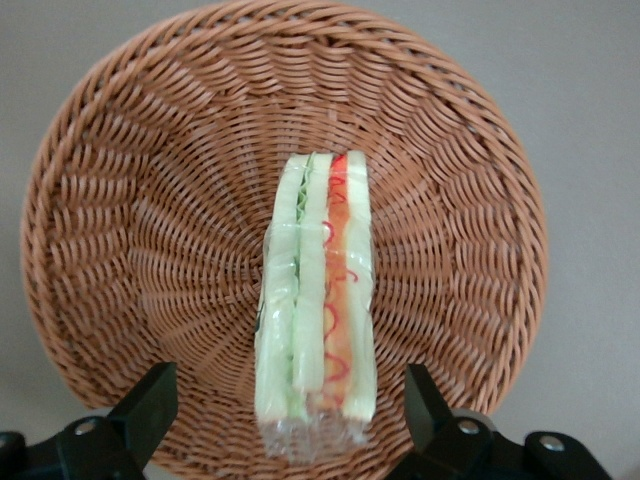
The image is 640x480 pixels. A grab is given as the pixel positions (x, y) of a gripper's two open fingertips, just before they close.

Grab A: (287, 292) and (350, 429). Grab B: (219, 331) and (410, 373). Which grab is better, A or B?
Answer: B

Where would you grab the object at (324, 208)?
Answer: [[216, 335], [418, 338]]

